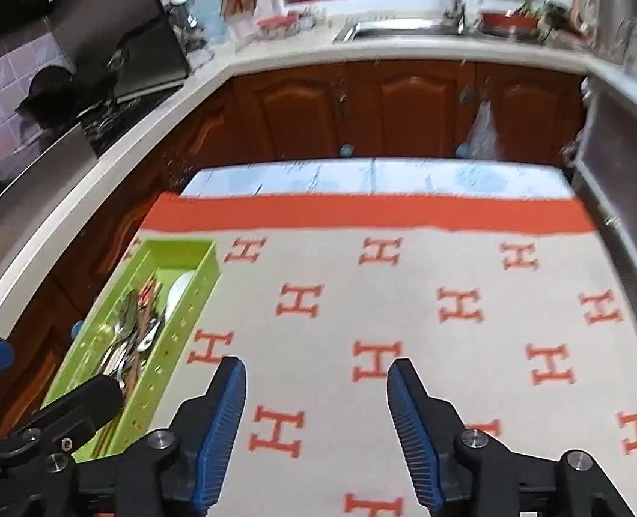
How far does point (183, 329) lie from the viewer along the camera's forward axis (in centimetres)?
37.7

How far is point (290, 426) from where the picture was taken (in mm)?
299

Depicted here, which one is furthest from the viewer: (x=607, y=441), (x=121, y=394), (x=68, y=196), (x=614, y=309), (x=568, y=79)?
(x=568, y=79)

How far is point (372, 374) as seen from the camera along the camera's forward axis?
0.33 metres

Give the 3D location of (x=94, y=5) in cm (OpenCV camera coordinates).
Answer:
(-65.9, -76.9, 75.0)

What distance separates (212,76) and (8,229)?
69.7cm

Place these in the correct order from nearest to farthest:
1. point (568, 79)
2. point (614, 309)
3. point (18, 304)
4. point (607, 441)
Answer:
point (607, 441) → point (614, 309) → point (18, 304) → point (568, 79)

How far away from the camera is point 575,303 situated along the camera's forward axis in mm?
340

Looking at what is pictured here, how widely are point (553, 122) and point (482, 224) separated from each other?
788 mm

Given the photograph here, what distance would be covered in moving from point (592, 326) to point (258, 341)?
0.36 metres

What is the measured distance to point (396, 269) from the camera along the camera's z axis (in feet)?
1.37

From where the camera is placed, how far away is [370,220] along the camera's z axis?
0.49 m

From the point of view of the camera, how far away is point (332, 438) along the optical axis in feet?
0.94

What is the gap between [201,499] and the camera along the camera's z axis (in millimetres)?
63

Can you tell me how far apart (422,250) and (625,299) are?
267 mm

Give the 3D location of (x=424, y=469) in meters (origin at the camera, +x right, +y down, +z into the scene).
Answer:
(0.026, 0.050, 0.075)

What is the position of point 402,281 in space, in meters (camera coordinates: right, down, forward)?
(0.094, 0.025, 0.402)

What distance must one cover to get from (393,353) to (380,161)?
1.220 feet

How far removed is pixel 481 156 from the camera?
1011 millimetres

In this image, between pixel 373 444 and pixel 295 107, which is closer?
pixel 373 444

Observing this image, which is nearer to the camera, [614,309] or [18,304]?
[614,309]

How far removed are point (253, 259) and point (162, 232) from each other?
180mm
